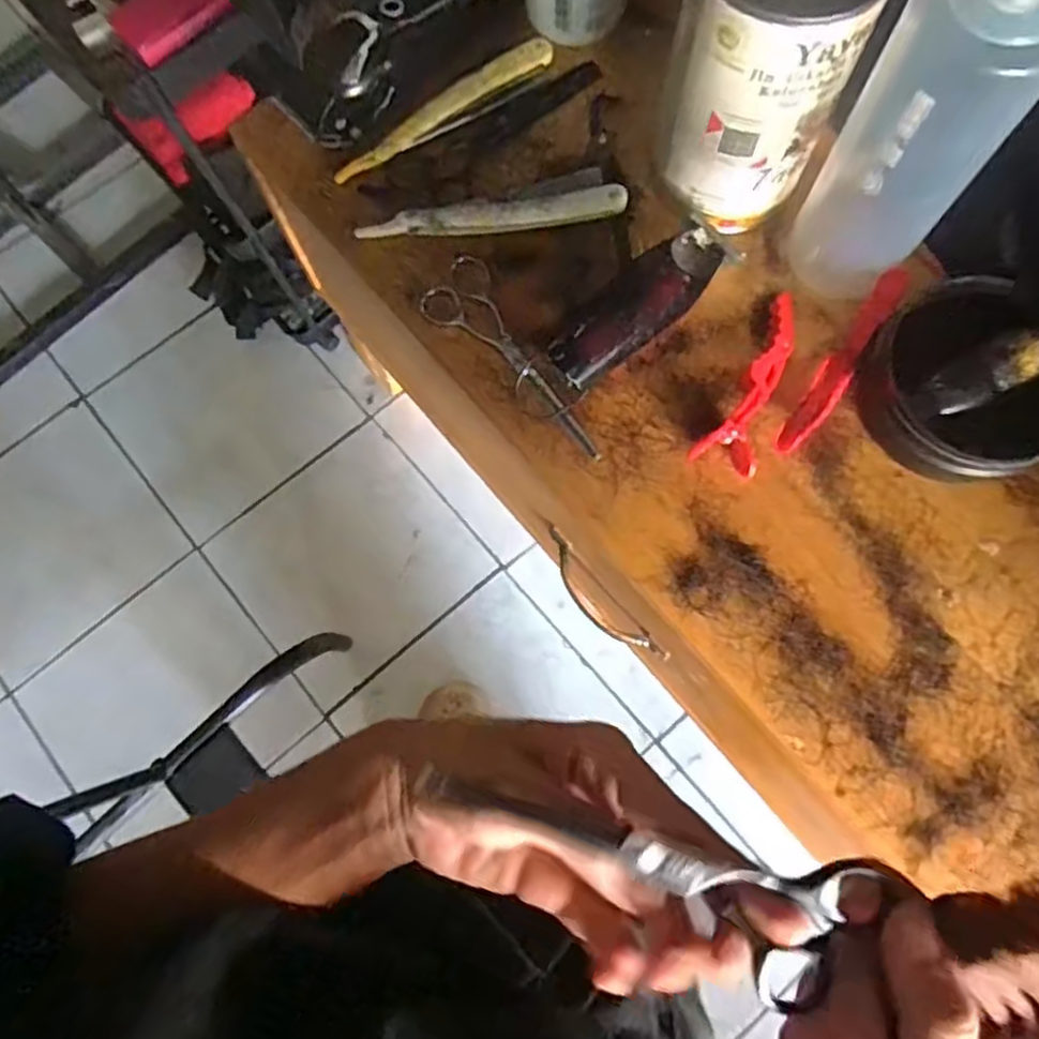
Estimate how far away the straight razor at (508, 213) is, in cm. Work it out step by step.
Edge pixels: (364, 239), (616, 182)
Real size parallel to the image plane: about 14.9 cm
Size in the image = sqrt((616 - 364)^2 + (239 - 182)^2) = 258 px
Focal length: about 730 px
Distance = focal length * real size / size in the image = 730 * 14.9 / 258 = 42.2 cm
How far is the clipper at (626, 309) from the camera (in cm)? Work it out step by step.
Edge pixels: (565, 381), (711, 237)
Real size parallel to the image plane: about 11.2 cm
Size in the image = sqrt((711 - 565)^2 + (381 - 237)^2) = 205 px
Distance = focal length * real size / size in the image = 730 * 11.2 / 205 = 39.9 cm
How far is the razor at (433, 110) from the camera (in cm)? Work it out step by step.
Edge pixels: (334, 175), (552, 46)
Real size parallel to the image plane: about 15.6 cm
Size in the image = sqrt((552 - 334)^2 + (175 - 46)^2) = 253 px
Distance = focal length * real size / size in the image = 730 * 15.6 / 253 = 45.0 cm
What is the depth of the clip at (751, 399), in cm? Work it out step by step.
Edge pixels: (789, 294), (733, 466)
Real size parallel to the image plane: about 9.9 cm
Size in the image = sqrt((789 - 733)^2 + (466 - 294)^2) = 181 px
Distance = focal length * real size / size in the image = 730 * 9.9 / 181 = 39.9 cm
